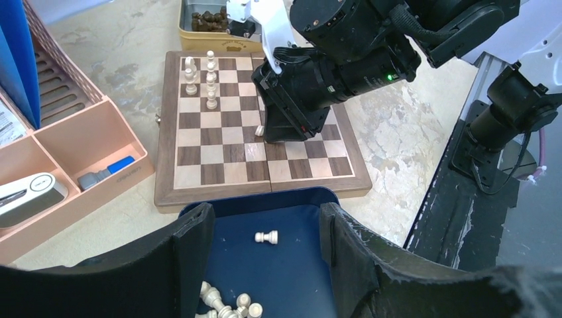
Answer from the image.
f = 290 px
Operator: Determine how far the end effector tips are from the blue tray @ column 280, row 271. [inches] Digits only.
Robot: 8.5
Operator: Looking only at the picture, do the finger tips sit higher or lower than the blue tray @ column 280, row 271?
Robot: higher
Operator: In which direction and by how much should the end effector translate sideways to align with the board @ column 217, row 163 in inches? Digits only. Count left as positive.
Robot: 3.2
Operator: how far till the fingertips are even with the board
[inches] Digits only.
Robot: 6.7
